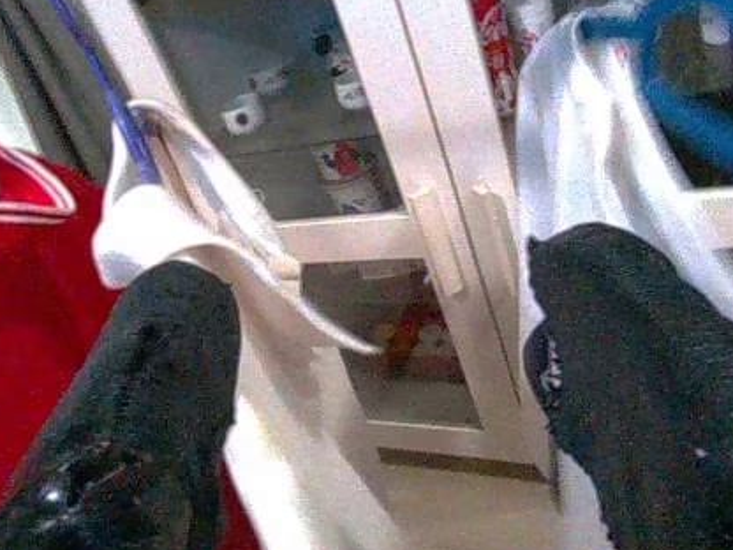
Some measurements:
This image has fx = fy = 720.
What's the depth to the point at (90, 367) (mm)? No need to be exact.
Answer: It's roughly 77 millimeters from the lens.
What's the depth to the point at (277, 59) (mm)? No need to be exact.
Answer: It's roughly 853 millimeters from the lens.
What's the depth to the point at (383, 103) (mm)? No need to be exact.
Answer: It's roughly 782 millimeters from the lens.
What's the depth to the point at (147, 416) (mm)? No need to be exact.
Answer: It's roughly 70 millimeters from the lens.
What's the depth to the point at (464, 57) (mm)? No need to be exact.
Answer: It's roughly 719 millimeters from the lens.
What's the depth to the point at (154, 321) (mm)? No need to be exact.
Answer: It's roughly 81 millimeters from the lens.
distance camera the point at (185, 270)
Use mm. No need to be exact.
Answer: The point at (185, 270) sits about 94 millimeters away.
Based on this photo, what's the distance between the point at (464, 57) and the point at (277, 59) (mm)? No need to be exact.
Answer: Straight line: 251 millimeters.
